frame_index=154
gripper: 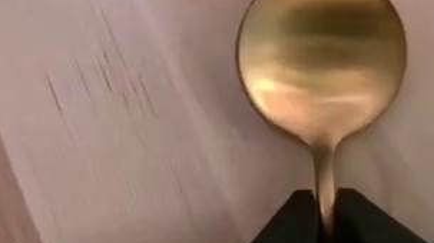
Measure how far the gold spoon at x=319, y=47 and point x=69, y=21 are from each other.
64 mm
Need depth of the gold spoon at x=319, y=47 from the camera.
107 mm
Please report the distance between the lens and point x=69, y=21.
125 mm
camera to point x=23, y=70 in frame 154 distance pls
124 mm
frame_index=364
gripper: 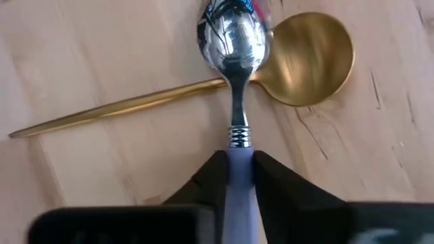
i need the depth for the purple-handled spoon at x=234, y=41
85 mm
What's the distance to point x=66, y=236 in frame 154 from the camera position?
117 mm
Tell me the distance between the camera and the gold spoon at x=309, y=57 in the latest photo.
86 mm
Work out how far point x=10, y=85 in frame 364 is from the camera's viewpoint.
110 mm
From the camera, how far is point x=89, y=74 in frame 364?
106 mm
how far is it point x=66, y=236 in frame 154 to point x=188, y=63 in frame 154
51 mm
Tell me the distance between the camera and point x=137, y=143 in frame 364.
106 mm
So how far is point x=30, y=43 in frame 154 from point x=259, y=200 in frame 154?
70 mm
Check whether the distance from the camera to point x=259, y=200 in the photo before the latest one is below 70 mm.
No
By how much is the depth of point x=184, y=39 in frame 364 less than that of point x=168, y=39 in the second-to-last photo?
21 mm
